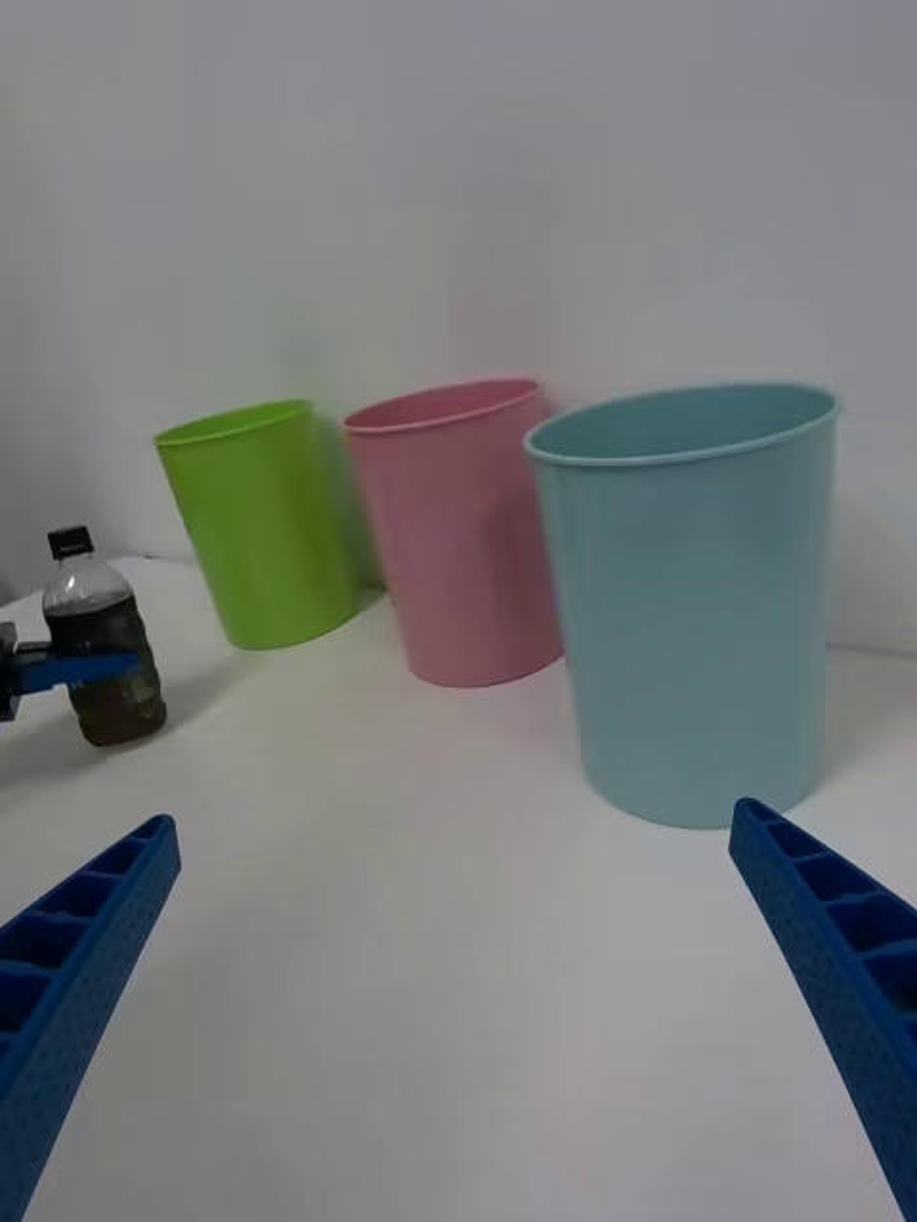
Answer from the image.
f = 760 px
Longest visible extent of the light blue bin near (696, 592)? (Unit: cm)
26.1 cm

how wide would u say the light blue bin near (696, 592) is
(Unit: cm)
13.3 cm

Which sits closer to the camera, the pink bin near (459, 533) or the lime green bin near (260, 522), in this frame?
the pink bin

